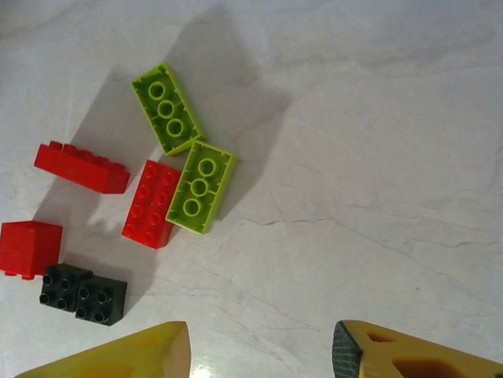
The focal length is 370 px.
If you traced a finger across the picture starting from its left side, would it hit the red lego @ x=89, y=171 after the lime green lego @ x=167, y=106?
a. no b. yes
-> a
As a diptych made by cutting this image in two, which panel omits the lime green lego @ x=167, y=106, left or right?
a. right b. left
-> a
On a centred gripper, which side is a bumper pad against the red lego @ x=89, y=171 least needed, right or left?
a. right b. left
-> a
